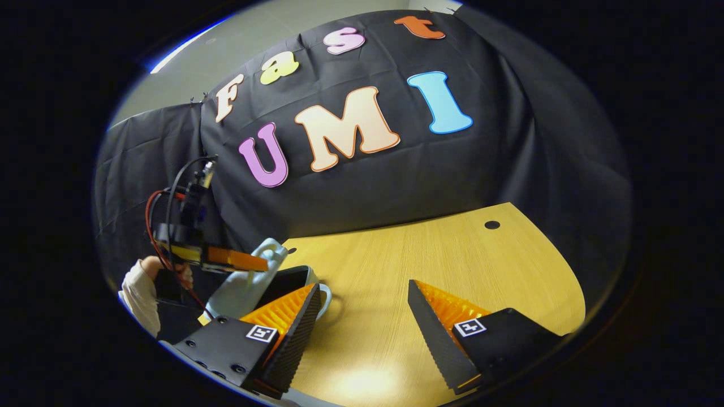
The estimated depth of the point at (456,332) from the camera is 64 mm.
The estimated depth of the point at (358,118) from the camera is 624 mm.
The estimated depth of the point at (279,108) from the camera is 673 mm.
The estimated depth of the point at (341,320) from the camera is 358 mm.
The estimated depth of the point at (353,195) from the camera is 740 mm.
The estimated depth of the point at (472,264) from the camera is 378 mm.
